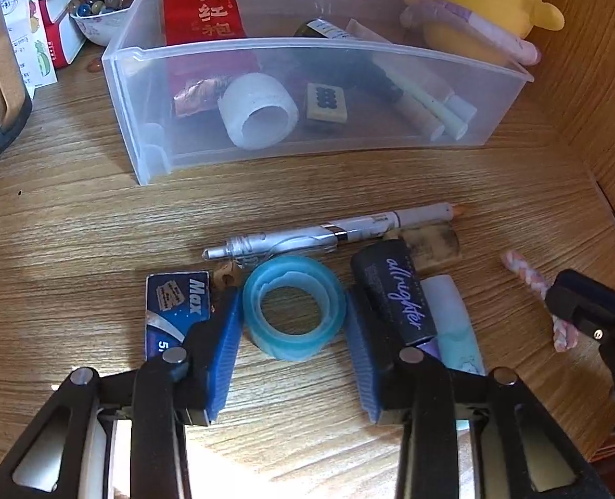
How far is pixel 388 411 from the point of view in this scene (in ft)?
0.227

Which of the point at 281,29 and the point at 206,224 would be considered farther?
the point at 281,29

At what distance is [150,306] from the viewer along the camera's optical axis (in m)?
0.116

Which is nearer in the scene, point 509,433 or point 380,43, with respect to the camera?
point 509,433

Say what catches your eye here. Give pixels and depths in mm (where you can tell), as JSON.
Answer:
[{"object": "dark tube", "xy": [395, 288], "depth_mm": 118}, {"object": "blue tape roll", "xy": [291, 306], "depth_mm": 136}, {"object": "small blue box", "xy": [177, 312], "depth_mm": 117}, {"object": "red packet", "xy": [203, 8], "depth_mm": 169}, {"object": "clear bin", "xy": [320, 138]}]

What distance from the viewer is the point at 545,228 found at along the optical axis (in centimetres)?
18.8

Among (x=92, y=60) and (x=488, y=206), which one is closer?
(x=488, y=206)

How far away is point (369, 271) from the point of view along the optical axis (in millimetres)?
123

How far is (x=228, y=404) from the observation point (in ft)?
0.362

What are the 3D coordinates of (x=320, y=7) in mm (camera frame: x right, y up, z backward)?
(14, 212, -222)

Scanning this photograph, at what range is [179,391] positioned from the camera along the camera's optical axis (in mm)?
70

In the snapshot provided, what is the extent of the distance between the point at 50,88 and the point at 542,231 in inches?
16.59

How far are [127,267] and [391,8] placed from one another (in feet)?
1.021

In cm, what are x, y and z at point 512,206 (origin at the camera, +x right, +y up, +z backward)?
(14.6, 2.6, -19.3)

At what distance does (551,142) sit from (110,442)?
410 mm

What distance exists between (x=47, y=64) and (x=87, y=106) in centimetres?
8.1

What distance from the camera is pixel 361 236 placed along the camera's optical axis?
0.150 m

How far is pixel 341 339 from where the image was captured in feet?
0.430
